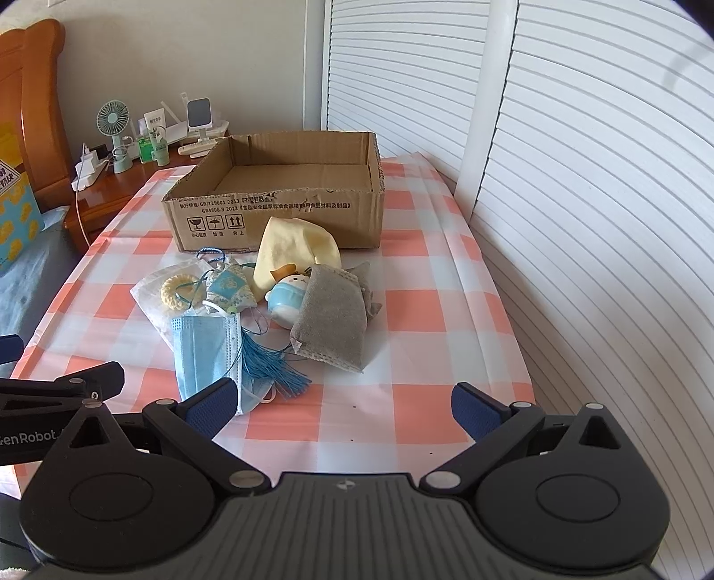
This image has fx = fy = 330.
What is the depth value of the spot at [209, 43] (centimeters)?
About 73.0 cm from the camera.

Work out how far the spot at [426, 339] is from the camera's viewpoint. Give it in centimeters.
About 29.9 cm from the camera.

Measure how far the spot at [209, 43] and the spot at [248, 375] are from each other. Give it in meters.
My estimate is 1.064 m.

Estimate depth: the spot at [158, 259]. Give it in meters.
0.377 m, roughly.

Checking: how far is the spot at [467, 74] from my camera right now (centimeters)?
It's roughly 43.4 cm from the lens.

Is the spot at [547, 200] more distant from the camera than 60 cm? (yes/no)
No.

